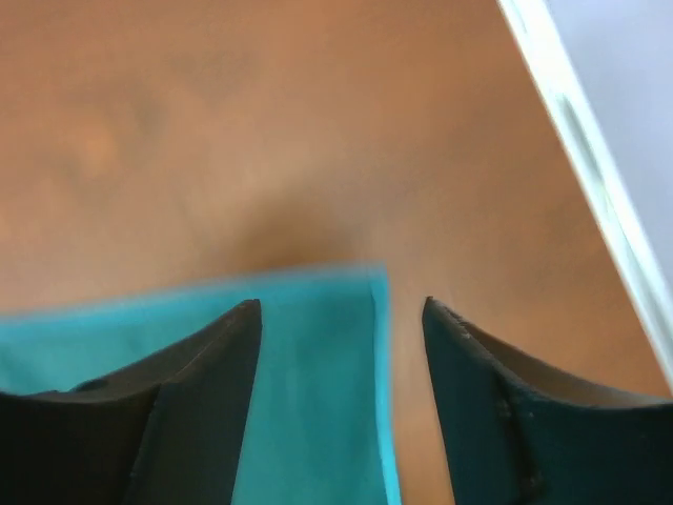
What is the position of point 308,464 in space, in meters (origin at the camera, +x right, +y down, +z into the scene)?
(-0.019, 0.109, 0.219)

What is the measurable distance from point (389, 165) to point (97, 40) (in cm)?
15.1

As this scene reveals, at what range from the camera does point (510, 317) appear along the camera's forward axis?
0.760 feet

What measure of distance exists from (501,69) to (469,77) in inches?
0.75

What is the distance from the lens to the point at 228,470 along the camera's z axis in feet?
0.359

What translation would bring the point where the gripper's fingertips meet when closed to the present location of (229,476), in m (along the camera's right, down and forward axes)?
(-0.030, 0.041, -0.039)

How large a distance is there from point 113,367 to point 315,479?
0.391 ft

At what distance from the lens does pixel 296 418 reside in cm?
21.6

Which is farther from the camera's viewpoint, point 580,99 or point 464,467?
point 580,99

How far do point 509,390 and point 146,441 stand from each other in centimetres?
6.2

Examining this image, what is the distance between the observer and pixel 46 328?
0.195 m

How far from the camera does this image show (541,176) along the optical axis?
229 mm

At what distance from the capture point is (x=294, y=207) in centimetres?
20.9

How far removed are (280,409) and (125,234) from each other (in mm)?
117

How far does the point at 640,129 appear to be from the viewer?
23.8 cm

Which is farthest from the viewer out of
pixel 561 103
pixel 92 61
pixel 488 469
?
pixel 561 103

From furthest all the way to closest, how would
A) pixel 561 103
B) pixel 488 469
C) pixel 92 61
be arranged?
pixel 561 103, pixel 92 61, pixel 488 469

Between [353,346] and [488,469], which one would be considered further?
[353,346]

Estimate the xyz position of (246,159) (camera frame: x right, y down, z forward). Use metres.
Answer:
(-0.049, -0.049, 0.204)

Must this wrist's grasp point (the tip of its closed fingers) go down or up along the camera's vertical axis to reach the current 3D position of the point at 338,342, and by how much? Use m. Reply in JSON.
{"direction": "down", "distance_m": 0.026}

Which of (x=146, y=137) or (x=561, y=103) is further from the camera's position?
(x=561, y=103)

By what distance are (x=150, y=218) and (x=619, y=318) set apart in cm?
26.7

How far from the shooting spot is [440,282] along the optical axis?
22.4 cm

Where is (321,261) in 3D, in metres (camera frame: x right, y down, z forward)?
(-0.012, 0.001, 0.213)

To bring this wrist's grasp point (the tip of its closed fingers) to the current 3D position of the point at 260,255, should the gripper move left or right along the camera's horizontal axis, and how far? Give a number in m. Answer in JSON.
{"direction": "left", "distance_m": 0.041}

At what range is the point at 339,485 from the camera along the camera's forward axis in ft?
0.730

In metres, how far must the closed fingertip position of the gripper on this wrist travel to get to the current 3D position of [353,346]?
0.075
